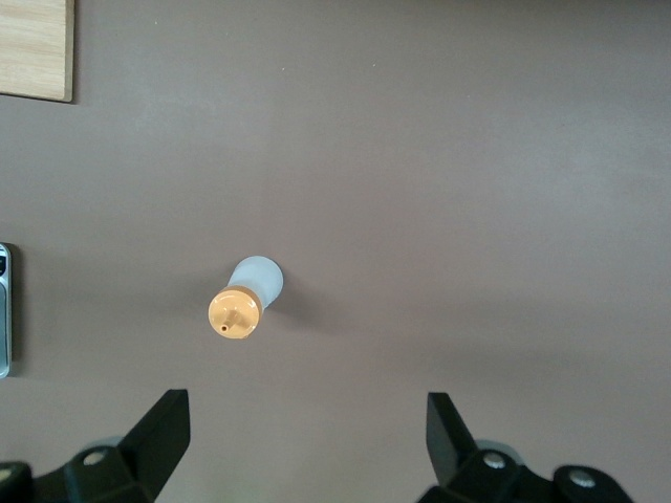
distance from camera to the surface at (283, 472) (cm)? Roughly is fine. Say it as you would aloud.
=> sixty-three centimetres
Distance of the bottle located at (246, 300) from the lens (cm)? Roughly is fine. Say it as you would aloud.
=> forty-two centimetres
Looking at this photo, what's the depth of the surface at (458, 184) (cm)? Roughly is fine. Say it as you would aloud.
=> fifty-five centimetres
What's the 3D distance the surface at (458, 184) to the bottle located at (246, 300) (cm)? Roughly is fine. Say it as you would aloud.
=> thirty-two centimetres
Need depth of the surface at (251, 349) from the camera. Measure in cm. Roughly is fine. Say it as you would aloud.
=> sixty centimetres
